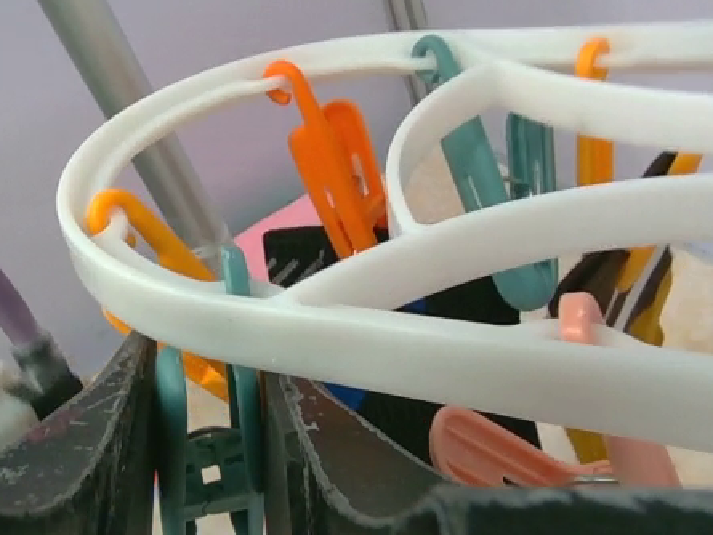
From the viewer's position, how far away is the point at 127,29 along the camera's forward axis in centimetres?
66.6

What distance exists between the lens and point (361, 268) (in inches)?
5.35

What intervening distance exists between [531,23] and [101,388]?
68.6cm

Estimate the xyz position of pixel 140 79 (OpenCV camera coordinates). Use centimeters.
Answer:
(-7.4, -6.4, 22.7)

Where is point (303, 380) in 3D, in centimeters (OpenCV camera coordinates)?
(-0.9, 1.8, 11.4)

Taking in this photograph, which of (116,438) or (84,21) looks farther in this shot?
(84,21)

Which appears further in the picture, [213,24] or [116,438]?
[213,24]

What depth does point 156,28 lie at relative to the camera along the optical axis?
2.244ft

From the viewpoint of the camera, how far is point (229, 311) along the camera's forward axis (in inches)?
4.74

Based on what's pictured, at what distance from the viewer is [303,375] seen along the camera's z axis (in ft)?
0.402

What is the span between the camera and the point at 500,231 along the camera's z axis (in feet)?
0.469

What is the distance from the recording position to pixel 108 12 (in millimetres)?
211

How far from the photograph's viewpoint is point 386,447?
88 millimetres

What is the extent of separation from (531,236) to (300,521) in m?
0.082

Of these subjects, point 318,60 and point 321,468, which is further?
point 318,60

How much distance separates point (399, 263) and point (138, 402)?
0.059 meters

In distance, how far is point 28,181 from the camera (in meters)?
0.678

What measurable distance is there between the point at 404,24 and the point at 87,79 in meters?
0.680

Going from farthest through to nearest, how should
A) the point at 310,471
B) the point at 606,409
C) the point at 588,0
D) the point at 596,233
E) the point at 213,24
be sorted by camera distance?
the point at 213,24
the point at 588,0
the point at 596,233
the point at 606,409
the point at 310,471

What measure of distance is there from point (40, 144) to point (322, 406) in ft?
2.190

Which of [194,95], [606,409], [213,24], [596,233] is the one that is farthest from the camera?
[213,24]

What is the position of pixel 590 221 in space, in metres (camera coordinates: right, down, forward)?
(0.044, -0.009, 0.143)

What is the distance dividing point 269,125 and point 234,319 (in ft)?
2.402
